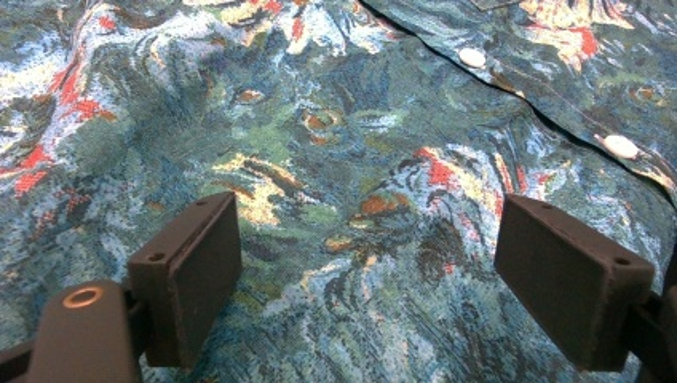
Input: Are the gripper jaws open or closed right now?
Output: Open
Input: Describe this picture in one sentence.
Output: A dark two-jawed gripper is held open over a blue-green patterned cloth with splashes of red, cream and white, and two pale buttons near the top right.
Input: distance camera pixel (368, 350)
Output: 96 millimetres
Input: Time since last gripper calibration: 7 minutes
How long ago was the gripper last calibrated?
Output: The gripper was last calibrated 7 minutes ago.
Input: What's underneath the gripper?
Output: Multicoloured patterned fabric
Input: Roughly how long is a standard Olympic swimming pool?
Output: 50 metres
